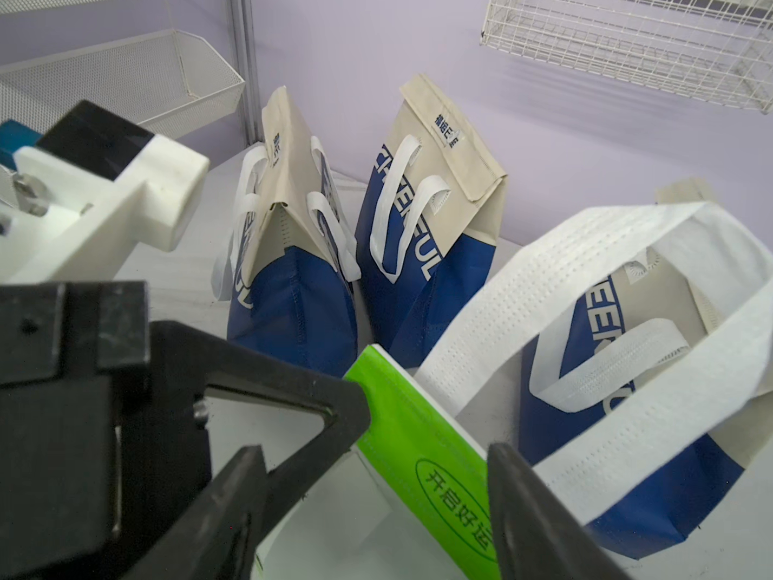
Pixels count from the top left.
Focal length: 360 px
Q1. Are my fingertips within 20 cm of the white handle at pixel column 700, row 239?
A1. yep

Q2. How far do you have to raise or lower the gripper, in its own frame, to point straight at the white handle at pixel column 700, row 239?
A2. up by 4.4 cm

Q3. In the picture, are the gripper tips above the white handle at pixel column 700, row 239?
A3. nope

